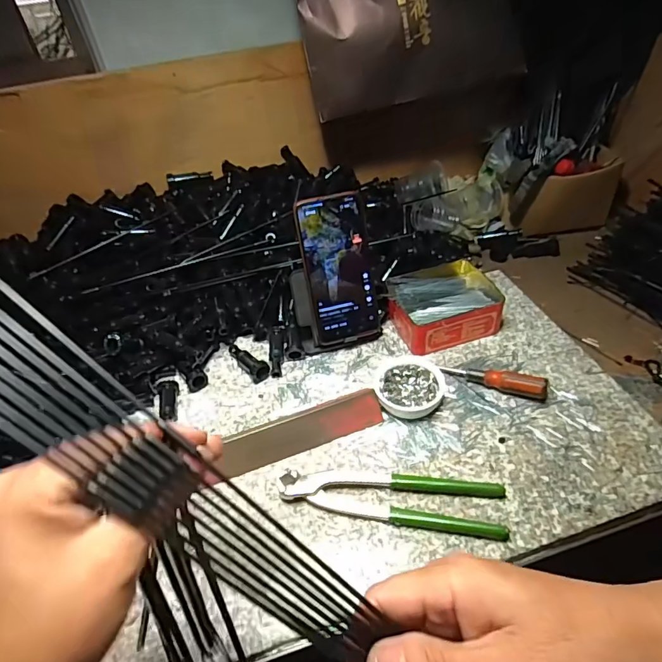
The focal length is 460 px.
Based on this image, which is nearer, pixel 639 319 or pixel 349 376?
pixel 349 376

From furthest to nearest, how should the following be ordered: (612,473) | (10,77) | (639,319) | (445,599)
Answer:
(10,77)
(639,319)
(612,473)
(445,599)

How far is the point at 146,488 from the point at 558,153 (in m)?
0.72

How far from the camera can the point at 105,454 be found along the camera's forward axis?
18.7cm

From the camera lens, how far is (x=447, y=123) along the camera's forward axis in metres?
0.79

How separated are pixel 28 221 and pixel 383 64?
0.57m

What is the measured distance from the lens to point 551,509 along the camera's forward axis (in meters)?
0.40

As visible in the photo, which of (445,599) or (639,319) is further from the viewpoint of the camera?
(639,319)

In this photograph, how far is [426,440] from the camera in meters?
0.46

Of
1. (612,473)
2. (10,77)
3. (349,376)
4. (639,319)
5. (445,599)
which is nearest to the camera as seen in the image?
(445,599)

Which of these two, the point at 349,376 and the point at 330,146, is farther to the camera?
the point at 330,146

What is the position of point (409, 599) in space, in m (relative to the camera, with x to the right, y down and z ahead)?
(0.034, 0.116, 0.200)

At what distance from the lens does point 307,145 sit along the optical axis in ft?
2.41

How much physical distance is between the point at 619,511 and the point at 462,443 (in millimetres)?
140

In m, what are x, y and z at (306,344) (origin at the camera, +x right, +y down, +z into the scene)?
(-0.030, 0.017, 0.570)

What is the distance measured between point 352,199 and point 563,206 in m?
0.49

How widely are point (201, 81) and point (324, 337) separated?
402mm

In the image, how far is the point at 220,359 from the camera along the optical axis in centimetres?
58.2

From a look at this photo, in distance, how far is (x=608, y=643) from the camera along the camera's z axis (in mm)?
175

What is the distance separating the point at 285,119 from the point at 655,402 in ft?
2.03

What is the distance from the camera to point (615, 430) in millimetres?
455

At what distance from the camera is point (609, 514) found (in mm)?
395

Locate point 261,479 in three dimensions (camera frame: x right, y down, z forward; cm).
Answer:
(-6.7, 14.4, 44.7)
